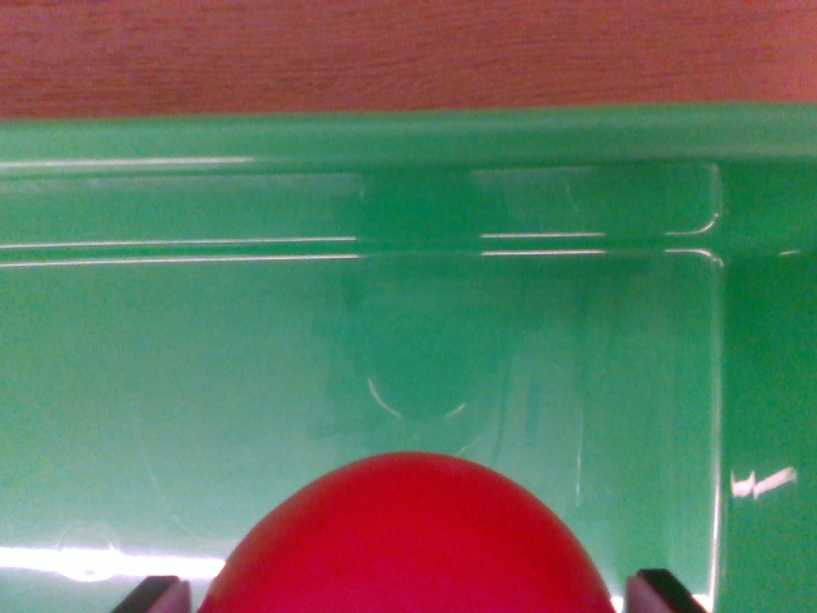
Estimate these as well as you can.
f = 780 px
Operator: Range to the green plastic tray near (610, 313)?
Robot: Approx. 29.5 centimetres
